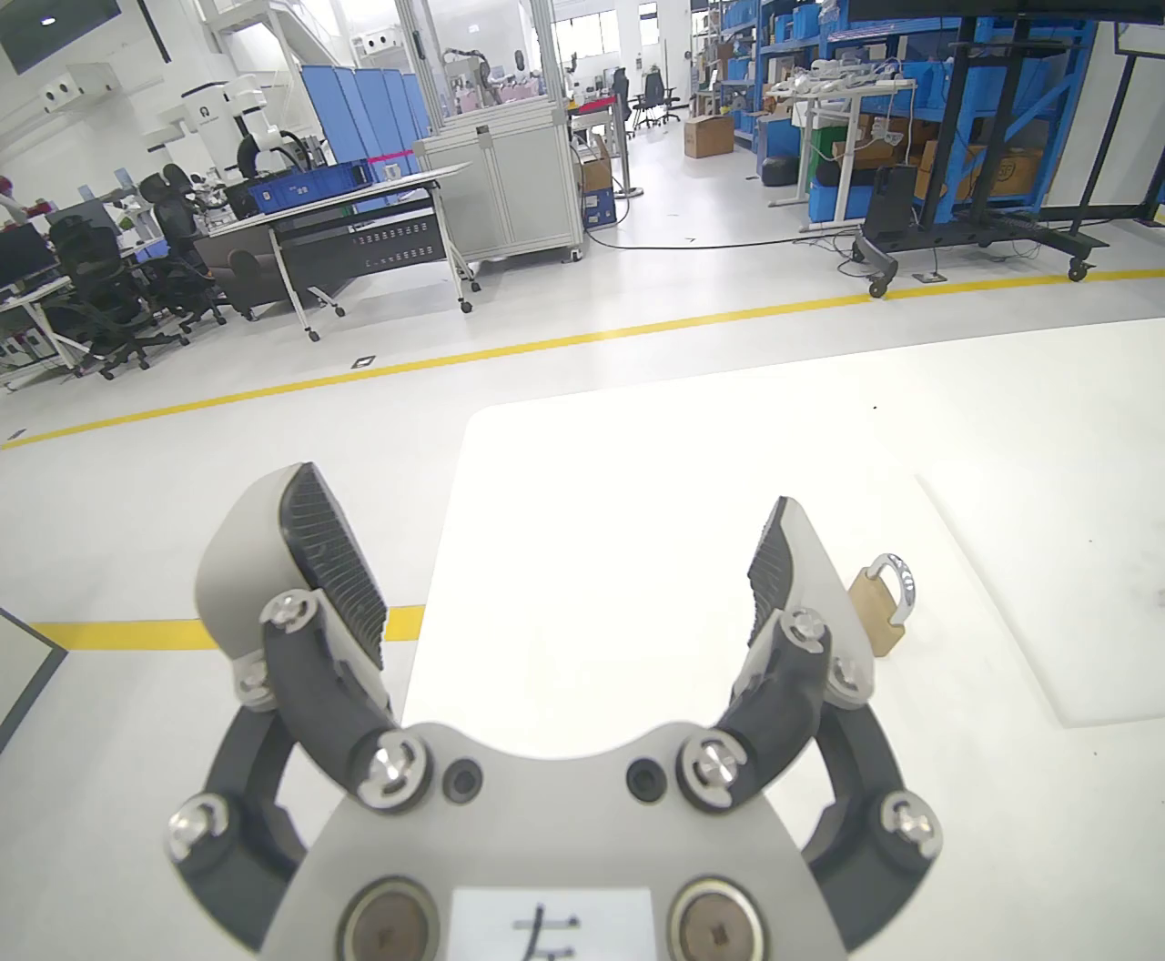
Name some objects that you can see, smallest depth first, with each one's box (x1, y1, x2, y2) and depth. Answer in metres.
brass padlock: [848, 553, 916, 657]; 0.251 m
white folding table: [403, 320, 1165, 961]; 0.326 m
black rolling stand: [853, 17, 1108, 298]; 1.996 m
cardboard box: [915, 140, 1043, 201]; 2.104 m
blue plastic bin: [248, 160, 374, 213]; 2.285 m
white folding table: [768, 79, 916, 232]; 2.291 m
blue plastic bin: [808, 179, 874, 222]; 2.701 m
white metal cabinet: [414, 97, 582, 259]; 2.779 m
cardboard box: [576, 136, 613, 194]; 3.332 m
black office chair: [139, 174, 229, 334]; 3.405 m
blue plastic bin: [792, 3, 820, 40]; 3.474 m
blue plastic bin: [773, 15, 793, 43]; 4.091 m
cardboard box: [684, 115, 734, 158]; 5.042 m
black office chair: [632, 67, 680, 135]; 5.662 m

